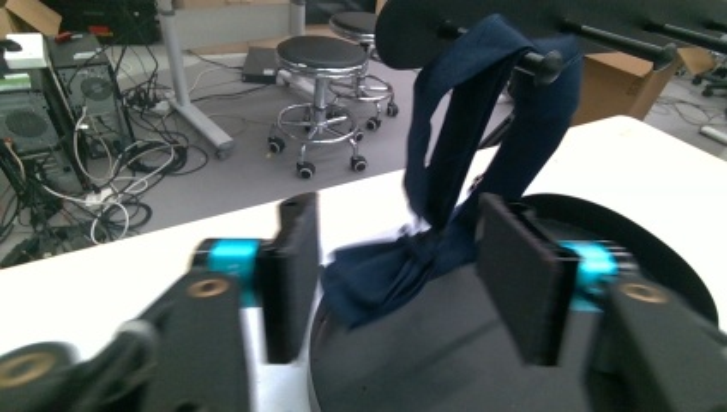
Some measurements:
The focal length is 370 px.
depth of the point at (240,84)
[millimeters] The point at (240,84) is at a depth of 2040 mm.
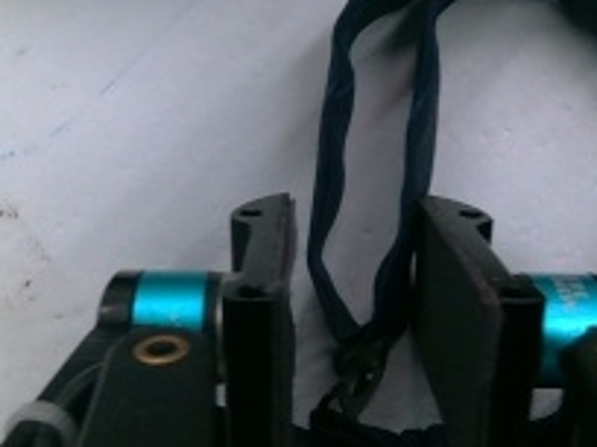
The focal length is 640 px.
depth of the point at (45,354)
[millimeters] The point at (45,354) is at a depth of 110 mm.
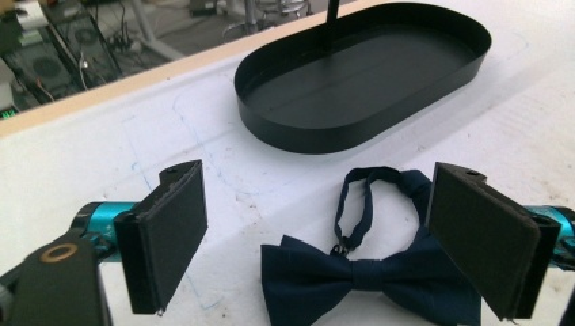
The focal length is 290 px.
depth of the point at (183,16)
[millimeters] The point at (183,16) is at a depth of 2085 mm.
